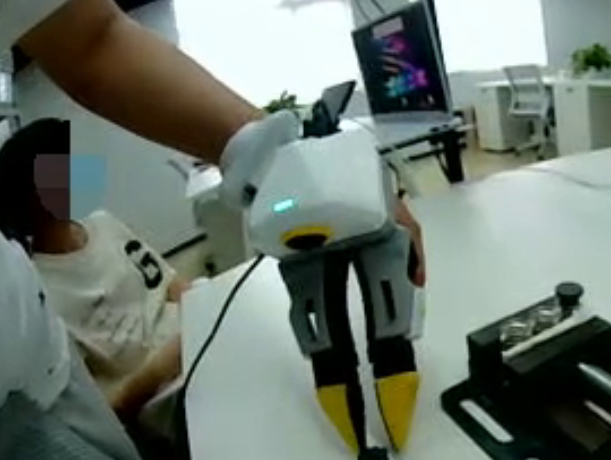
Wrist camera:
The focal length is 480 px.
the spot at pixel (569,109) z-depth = 334.9 cm
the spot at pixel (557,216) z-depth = 57.7 cm
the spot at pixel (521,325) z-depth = 27.8 cm
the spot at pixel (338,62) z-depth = 446.4 cm
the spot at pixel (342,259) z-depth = 31.0 cm
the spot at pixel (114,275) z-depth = 98.5 cm
